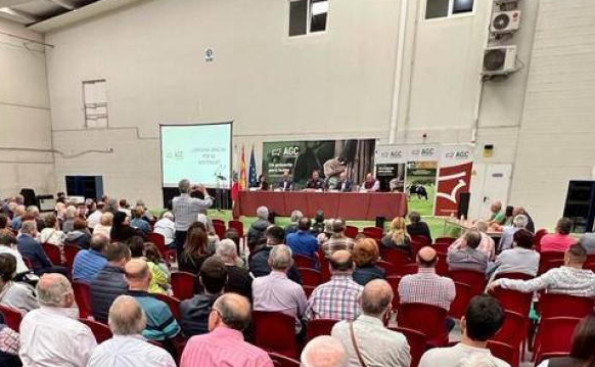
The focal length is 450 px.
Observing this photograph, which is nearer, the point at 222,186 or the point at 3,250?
the point at 3,250

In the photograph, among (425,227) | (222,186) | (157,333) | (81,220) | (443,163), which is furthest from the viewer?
(222,186)

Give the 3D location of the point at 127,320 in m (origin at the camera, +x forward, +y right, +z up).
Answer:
(2.13, -0.89, -0.71)

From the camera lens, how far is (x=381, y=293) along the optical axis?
2.53m

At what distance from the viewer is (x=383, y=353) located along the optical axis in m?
2.39

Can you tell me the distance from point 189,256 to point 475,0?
893 centimetres

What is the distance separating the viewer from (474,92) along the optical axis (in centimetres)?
1059

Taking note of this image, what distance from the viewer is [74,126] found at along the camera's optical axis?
1503 cm

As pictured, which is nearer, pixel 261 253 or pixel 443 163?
pixel 261 253

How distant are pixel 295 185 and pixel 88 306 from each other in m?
8.42

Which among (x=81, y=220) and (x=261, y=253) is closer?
(x=261, y=253)

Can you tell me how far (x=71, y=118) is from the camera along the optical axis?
49.3 feet

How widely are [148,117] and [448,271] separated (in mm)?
11151

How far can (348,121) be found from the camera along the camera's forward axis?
1163cm

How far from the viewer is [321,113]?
39.0ft

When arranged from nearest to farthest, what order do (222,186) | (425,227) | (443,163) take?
(425,227) → (443,163) → (222,186)

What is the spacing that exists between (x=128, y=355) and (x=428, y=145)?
970 centimetres

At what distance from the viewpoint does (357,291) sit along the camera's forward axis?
10.9 ft

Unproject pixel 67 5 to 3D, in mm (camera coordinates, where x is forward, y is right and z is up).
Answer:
(14297, -7535, 5632)

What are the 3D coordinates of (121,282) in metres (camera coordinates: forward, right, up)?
(3.31, -1.42, -0.80)

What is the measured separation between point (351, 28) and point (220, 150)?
4.59 metres

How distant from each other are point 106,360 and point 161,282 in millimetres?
1687

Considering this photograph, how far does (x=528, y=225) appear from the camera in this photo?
8.03 meters
